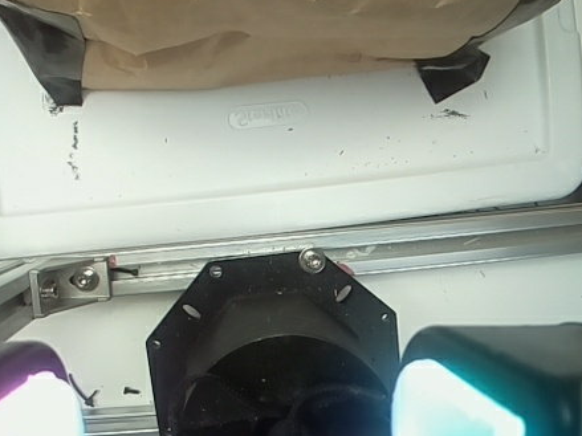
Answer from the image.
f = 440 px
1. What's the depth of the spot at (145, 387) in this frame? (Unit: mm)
approximately 276 mm
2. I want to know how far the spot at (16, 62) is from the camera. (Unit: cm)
approximately 24.6 cm
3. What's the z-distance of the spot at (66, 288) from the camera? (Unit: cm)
approximately 25.6 cm
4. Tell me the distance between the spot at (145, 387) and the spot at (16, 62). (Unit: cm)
approximately 22.5 cm
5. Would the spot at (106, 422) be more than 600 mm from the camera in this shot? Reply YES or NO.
NO
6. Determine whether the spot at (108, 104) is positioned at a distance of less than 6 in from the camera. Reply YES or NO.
NO
